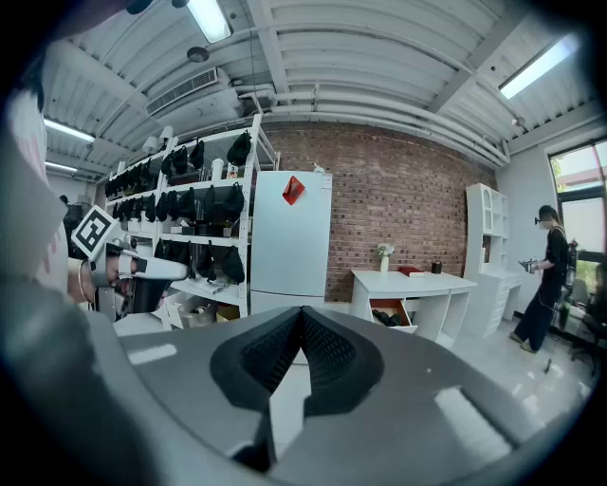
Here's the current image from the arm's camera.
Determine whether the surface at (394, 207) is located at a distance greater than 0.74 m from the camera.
yes

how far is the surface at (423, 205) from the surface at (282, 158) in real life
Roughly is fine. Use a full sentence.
A straight line from the surface at (282, 158) to the surface at (423, 205) would be 1.8 m long.

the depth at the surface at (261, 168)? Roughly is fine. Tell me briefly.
The depth at the surface at (261, 168) is 1.5 m.

